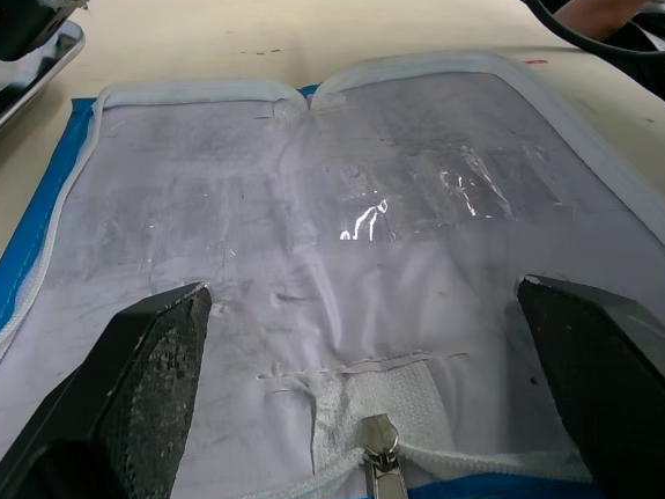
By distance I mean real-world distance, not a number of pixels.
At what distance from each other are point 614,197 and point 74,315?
14.0 cm

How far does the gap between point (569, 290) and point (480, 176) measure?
0.057 meters

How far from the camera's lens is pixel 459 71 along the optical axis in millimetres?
185

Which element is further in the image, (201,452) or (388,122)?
(388,122)

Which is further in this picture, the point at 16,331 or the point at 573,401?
the point at 16,331

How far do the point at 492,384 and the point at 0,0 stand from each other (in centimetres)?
16.8

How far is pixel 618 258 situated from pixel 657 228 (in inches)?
0.61

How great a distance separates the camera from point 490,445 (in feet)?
0.264

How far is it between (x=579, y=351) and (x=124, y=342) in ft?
0.240

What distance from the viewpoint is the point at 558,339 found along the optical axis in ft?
0.273

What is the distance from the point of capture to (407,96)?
0.561ft

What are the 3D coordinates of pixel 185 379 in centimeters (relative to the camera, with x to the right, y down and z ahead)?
(-2.7, 2.4, 8.3)

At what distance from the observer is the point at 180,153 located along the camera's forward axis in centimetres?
14.9

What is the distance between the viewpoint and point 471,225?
0.119 meters

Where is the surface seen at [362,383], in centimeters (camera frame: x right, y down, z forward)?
(0.6, 2.6, 9.0)

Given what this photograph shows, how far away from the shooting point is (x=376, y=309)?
4.01 inches

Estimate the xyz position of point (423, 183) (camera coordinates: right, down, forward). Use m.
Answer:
(0.026, -0.019, 0.132)

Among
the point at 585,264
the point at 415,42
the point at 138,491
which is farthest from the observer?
the point at 415,42

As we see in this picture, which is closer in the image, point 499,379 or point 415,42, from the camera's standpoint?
point 499,379

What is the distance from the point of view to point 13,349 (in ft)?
0.316

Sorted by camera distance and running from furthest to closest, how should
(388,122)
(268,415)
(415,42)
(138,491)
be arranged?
(415,42)
(388,122)
(268,415)
(138,491)

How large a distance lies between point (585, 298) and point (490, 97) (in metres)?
0.111

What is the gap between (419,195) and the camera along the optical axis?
0.128 meters
